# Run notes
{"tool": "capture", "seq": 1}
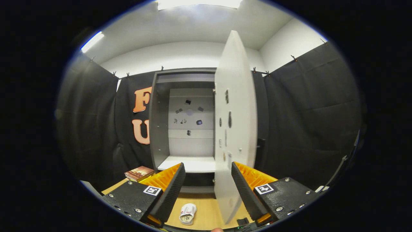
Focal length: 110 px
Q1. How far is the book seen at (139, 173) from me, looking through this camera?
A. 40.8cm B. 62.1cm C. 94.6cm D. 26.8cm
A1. B.

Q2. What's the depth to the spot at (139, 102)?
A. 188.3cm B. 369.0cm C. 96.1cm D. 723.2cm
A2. C.

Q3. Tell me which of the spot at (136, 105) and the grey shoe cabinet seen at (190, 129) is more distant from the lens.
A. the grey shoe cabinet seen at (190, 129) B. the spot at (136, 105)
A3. B.

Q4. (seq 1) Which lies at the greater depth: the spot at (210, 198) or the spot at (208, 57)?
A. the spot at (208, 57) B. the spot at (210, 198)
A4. A.

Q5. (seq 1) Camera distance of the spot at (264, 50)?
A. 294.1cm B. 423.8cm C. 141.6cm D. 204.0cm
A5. C.

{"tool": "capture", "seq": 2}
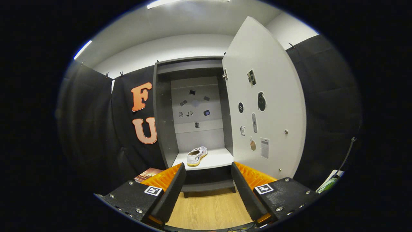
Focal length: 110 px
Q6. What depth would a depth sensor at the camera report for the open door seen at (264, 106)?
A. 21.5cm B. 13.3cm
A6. A.

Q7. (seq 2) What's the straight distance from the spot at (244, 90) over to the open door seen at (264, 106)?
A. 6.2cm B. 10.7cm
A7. B.

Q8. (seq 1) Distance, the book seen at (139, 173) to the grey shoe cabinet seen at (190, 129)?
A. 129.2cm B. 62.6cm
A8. B.

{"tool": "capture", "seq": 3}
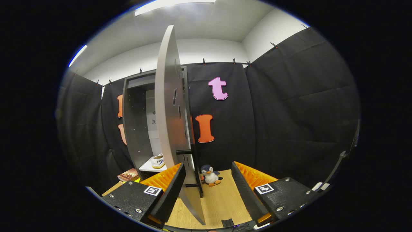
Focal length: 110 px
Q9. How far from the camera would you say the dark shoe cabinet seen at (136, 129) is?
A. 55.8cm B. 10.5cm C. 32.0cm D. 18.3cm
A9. A.

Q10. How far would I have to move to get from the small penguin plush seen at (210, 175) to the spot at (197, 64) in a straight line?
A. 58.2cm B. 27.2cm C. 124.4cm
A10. C.

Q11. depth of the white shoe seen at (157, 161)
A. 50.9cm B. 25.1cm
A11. A.

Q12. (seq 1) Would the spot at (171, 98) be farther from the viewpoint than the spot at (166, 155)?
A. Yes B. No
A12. A.

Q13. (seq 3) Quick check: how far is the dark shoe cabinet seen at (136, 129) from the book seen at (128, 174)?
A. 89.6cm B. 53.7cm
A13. B.

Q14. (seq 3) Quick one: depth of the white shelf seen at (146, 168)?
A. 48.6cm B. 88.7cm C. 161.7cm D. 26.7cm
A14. A.

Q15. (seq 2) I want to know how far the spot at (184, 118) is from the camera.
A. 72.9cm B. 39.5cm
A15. A.

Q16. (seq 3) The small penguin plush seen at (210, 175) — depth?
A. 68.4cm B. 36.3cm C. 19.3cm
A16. A.

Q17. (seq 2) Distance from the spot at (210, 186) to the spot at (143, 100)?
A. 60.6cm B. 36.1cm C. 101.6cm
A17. C.

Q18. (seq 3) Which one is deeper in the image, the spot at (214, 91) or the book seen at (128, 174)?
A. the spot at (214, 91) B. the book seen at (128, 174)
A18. A.

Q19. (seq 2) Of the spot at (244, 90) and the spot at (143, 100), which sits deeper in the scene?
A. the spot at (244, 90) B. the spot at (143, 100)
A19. B.

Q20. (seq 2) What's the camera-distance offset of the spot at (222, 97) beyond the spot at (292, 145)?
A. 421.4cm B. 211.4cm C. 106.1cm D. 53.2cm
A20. D.

